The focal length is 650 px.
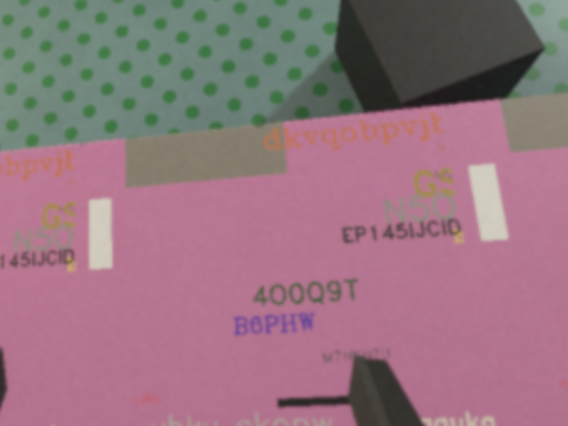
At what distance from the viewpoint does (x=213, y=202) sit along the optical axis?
0.618ft

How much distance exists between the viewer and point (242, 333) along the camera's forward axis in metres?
0.18

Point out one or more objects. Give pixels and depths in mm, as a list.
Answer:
- block (434, 31): 248 mm
- box (399, 251): 185 mm

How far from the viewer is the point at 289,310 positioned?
18.1 cm

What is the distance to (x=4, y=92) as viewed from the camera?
30.4cm
